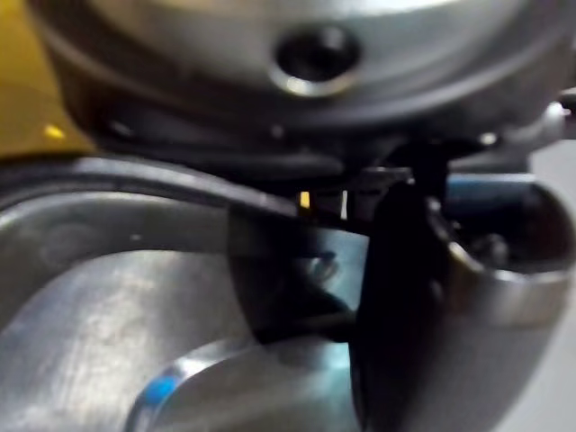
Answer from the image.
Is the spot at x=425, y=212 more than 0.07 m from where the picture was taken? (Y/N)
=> N
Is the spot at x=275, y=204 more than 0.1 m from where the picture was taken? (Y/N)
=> N
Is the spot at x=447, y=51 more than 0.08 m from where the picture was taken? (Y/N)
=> N
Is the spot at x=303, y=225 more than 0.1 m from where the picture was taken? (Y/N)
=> N
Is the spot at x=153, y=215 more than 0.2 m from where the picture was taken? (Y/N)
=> N
